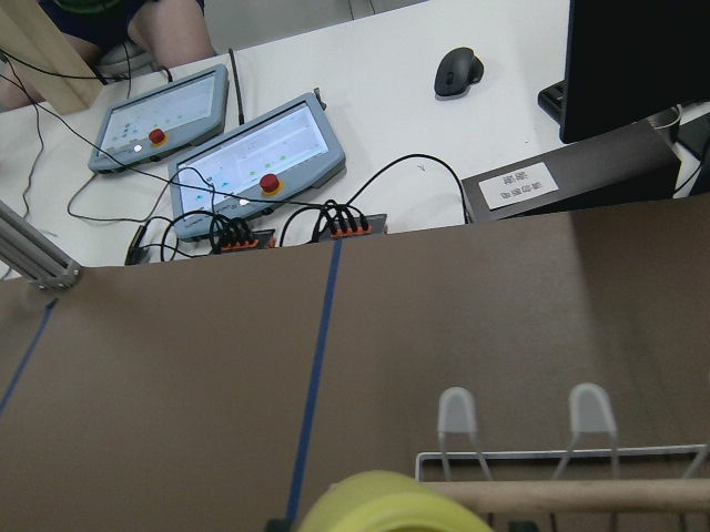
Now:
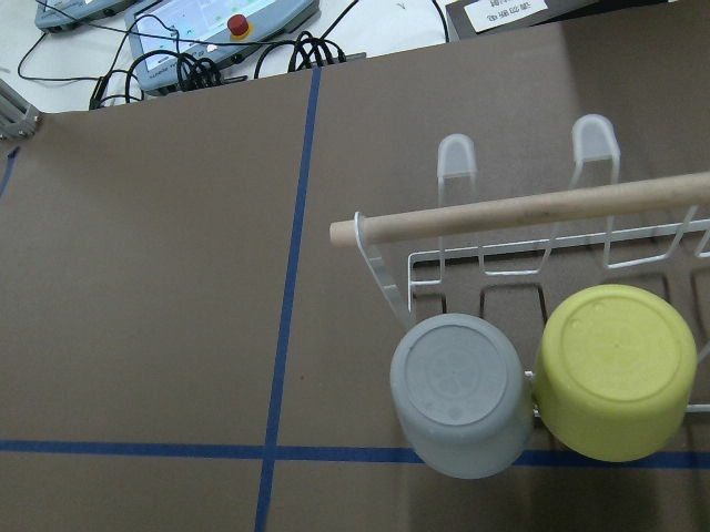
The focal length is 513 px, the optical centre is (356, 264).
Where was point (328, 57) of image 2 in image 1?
[351, 220]
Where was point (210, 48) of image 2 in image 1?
[242, 202]
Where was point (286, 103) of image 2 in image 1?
[307, 274]
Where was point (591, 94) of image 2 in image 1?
[600, 290]
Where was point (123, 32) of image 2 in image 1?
[165, 181]
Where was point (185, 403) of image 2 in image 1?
out of view
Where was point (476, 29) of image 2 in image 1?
[490, 206]
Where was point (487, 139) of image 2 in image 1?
[498, 329]
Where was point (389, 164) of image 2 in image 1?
[403, 347]
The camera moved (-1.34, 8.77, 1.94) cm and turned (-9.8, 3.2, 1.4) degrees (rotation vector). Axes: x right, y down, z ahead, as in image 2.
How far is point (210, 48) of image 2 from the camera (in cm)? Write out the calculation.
In image 1: (242, 202)
Lens distortion: small
Corrected for the turn = (242, 202) rotated by (9.8, -3.2, -1.4) degrees = (204, 112)
Parallax in y = 112 - 48 = 64 px
Pixels from centre = 112 - 264 = -152 px
Depth = (focal length · move down - pixels from centre · move ahead) / parallax = (513 · 8.77 - (-152) · 1.94) / 64 = (4499.01 - (-294.88)) / 64 = 4793.89 / 64 = 74.9 cm
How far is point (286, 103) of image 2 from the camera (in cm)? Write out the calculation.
In image 1: (307, 274)
Lens distortion: small
Corrected for the turn = (307, 274) rotated by (9.8, -3.2, -1.4) degrees = (276, 187)
Parallax in y = 187 - 103 = 84 px
Pixels from centre = 187 - 264 = -77 px
Depth = (focal length · move down - pixels from centre · move ahead) / parallax = (513 · 8.77 - (-77) · 1.94) / 84 = (4499.01 - (-149.38)) / 84 = 4648.39 / 84 = 55.3 cm
